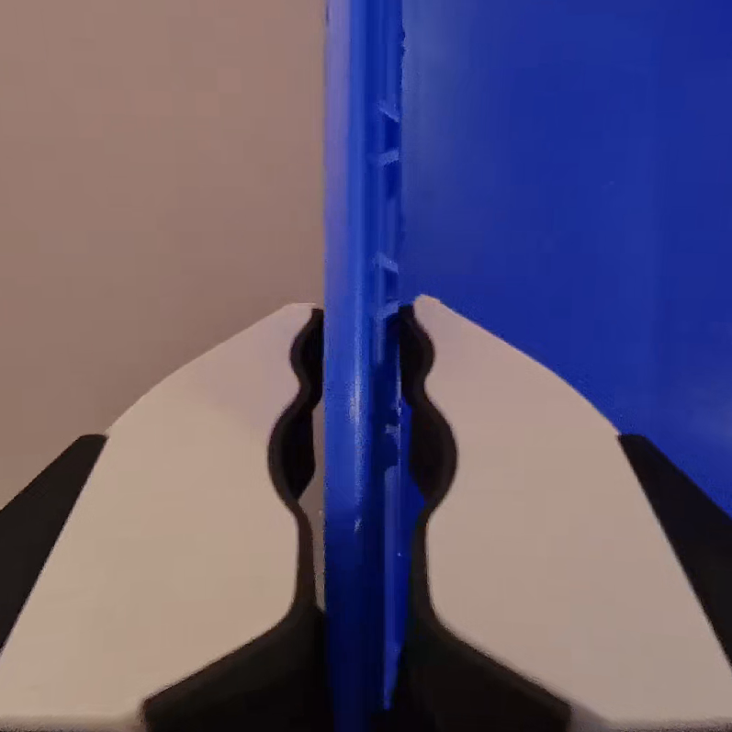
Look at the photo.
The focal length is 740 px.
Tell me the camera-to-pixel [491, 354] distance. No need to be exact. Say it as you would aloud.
Eleven centimetres.

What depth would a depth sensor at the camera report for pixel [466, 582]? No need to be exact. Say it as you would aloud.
Seven centimetres.

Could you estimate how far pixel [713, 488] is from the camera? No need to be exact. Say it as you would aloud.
Nineteen centimetres.

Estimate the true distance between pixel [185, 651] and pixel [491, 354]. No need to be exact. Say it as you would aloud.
Six centimetres.

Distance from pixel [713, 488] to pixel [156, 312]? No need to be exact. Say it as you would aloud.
Fifteen centimetres.

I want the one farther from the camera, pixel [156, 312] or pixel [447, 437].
Pixel [156, 312].

